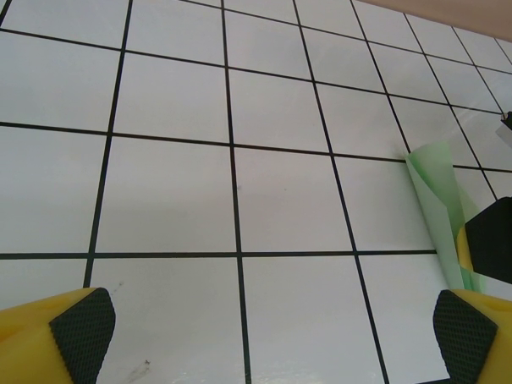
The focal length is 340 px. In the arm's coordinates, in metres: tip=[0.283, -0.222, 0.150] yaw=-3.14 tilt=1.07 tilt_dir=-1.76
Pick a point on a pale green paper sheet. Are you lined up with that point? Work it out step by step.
Pale green paper sheet: at (446, 205)
Spot straight below the gripper: (197, 355)
Offset right in the picture ≈ 0.224 m
Offset up in the picture ≈ 0.137 m
Picture right, in the arm's axes = (cos(yaw), sin(yaw)) = (cos(-3.14), sin(-3.14)) = (-1.000, -0.002)
Picture up, in the arm's axes = (-sin(yaw), cos(yaw)) = (0.002, -1.000)
Move = offset right * picture right + offset up * picture up = 0.224 * (-1.000, -0.002) + 0.137 * (0.002, -1.000) = (-0.224, -0.137) m
Goal = tip + move = (0.283, -0.222) + (-0.224, -0.137) = (0.059, -0.359) m
Distance to move = sqrt((-0.224)^2 + (-0.137)^2) = 0.263 m
Lined up (within 0.02 m)? 0.263 >= 0.02, so no
